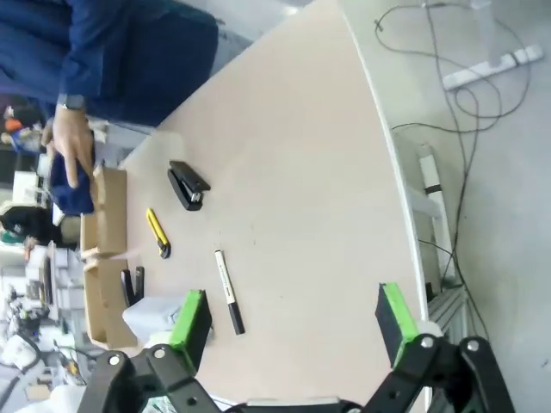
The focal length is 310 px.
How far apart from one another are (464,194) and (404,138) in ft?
1.115

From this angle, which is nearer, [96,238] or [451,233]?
[96,238]

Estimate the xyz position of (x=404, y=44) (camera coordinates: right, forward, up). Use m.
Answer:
(0.570, 1.163, 0.745)

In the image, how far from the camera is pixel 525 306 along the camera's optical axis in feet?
2.634

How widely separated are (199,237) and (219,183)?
10.7 centimetres

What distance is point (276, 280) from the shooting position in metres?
0.413

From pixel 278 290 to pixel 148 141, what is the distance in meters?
0.546

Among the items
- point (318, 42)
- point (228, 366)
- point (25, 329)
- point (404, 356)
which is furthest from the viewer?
point (25, 329)

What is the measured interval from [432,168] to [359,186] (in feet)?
2.849

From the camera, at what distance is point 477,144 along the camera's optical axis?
0.971m

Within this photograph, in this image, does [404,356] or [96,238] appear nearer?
[404,356]

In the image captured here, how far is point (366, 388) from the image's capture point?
309 millimetres

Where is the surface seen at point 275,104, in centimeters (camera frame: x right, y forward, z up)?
(-0.1, 44.1, 15.8)

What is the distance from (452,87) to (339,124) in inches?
38.39

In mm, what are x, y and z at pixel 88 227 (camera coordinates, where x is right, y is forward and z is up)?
(-598, 861, -52)

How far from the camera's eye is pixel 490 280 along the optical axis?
90.7 cm

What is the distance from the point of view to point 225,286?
473 mm

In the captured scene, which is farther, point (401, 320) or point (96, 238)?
point (96, 238)

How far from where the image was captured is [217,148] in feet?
1.726

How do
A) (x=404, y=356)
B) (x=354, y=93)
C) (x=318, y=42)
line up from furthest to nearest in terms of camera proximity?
(x=318, y=42) → (x=354, y=93) → (x=404, y=356)

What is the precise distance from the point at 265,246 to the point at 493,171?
3.165 feet

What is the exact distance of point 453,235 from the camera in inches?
40.00

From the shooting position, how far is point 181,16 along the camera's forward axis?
0.556m
